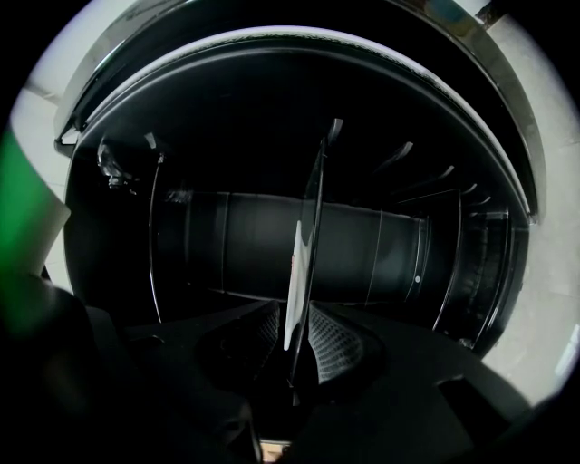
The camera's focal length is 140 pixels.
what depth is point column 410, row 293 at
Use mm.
Depth: 361 millimeters.
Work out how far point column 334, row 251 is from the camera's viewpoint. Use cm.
34.8 centimeters or so.
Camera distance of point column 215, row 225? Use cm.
I'd estimate 34.3 centimeters.
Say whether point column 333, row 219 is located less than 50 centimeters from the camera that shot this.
Yes
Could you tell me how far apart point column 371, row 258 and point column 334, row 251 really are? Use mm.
112 millimeters or so.
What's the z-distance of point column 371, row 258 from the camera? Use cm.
It's about 35.0 centimeters away.
